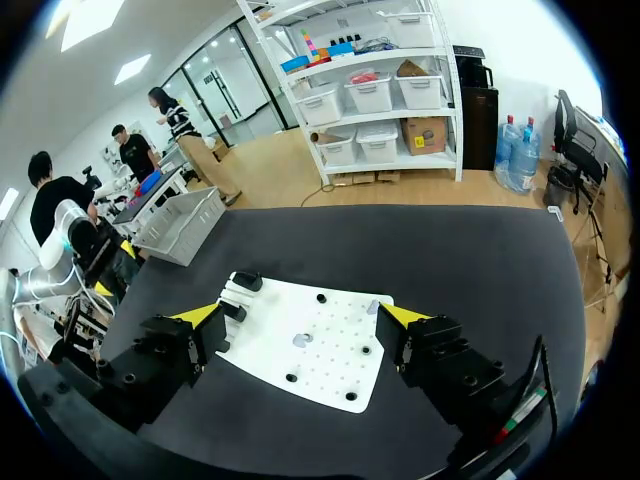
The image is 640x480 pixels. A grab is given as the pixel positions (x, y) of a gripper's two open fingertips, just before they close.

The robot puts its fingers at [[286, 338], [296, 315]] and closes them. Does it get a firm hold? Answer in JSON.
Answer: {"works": false, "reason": "misses"}

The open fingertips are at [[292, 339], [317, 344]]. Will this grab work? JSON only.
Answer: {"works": true}

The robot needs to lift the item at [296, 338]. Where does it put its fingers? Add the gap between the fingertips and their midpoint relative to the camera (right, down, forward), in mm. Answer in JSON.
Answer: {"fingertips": [[286, 339], [324, 345]], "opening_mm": 56, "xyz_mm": [-4, 143, 250]}

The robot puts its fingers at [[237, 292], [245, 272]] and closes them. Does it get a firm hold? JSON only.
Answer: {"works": true}

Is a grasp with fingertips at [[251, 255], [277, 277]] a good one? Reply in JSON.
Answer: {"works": false, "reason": "misses"}

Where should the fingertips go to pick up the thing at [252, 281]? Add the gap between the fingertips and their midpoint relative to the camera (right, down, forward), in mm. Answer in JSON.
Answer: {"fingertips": [[243, 301], [259, 268]], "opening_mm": 68, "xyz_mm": [-97, 88, 349]}

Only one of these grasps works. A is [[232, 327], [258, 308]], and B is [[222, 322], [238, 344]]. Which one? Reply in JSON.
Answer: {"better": "A", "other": "misses"}

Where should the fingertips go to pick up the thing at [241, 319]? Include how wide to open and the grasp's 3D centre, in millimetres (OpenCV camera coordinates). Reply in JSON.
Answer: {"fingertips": [[232, 328], [257, 307]], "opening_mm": 57, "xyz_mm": [-100, 134, 306]}

